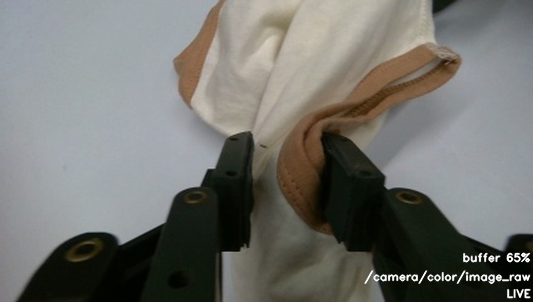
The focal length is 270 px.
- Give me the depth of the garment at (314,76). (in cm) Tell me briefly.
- Roughly 10.1 cm.
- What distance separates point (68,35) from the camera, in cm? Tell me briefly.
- Around 21.1 cm.
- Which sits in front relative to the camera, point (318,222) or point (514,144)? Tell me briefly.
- The closer one is point (318,222).
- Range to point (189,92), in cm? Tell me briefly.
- I'd say 13.7 cm.
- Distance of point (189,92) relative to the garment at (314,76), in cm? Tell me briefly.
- Approximately 6.7 cm.
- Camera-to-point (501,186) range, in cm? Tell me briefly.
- The camera is 12.4 cm from point (501,186).
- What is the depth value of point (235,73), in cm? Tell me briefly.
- About 12.2 cm.
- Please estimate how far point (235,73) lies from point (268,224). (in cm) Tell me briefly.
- About 6.7 cm apart.
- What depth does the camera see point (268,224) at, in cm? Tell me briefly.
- I'd estimate 9.6 cm.
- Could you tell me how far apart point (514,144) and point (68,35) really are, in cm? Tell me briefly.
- Somewhere around 29.8 cm.
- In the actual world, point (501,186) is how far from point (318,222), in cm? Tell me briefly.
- Just about 9.6 cm.
